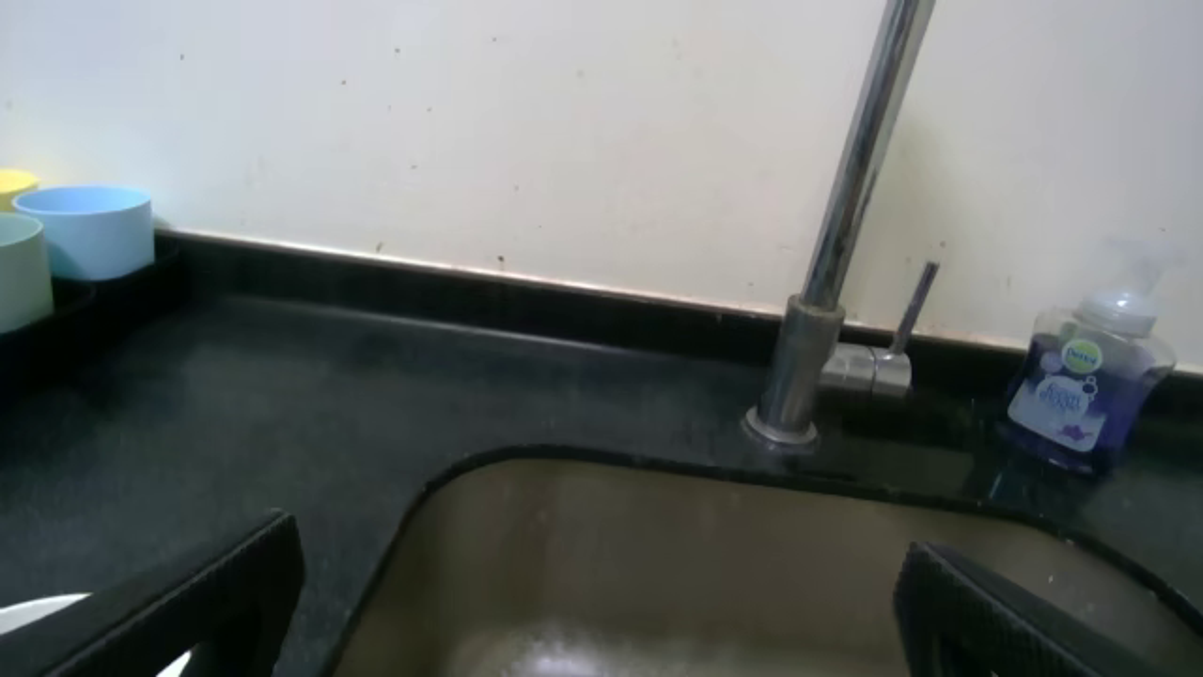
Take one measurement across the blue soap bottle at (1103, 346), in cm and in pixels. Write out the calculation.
Actual span ≈ 12.2 cm
Opposite edges: (1047, 459), (1145, 262)
Apparent span = √((1145 - 1047)² + (459 - 262)²) = 220 px
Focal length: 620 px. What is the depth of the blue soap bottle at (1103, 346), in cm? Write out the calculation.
Distance from the camera = focal length × actual span / apparent span = 620 × 12.2 / 220 = 34.4 cm
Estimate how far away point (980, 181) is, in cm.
38.3
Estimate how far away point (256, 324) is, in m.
0.407
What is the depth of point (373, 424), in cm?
32.8
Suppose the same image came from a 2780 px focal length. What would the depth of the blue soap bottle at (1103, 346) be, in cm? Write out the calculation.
Distance from the camera = focal length × actual span / apparent span = 2780 × 12.2 / 220 = 154.2 cm
